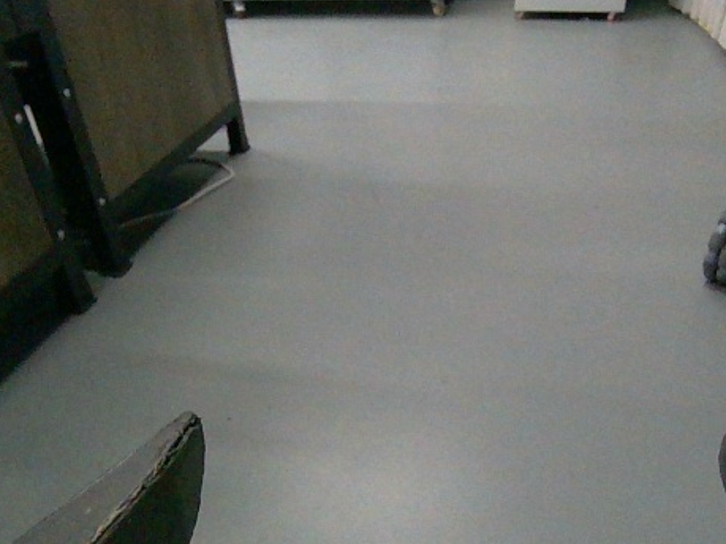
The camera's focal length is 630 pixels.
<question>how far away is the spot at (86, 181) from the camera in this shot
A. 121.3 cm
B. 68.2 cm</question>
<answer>A</answer>
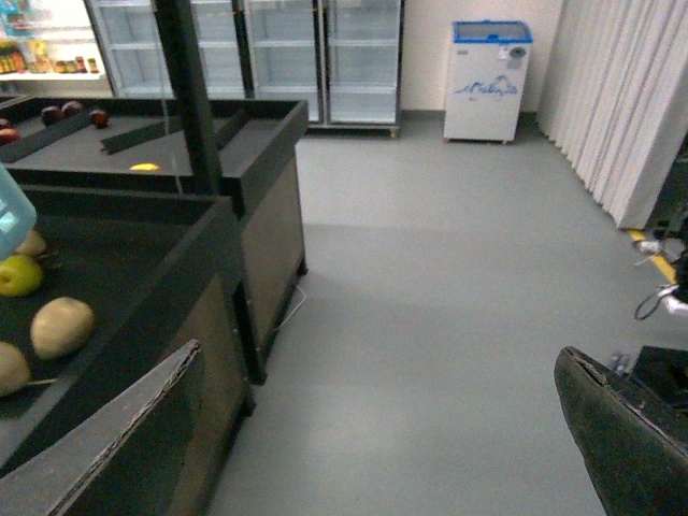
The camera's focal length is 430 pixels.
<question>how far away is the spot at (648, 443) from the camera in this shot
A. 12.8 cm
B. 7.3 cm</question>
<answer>B</answer>
